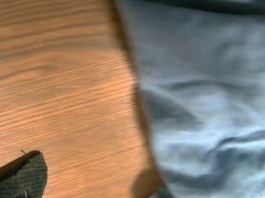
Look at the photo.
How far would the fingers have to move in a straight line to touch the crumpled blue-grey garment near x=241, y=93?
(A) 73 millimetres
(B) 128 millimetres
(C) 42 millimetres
A
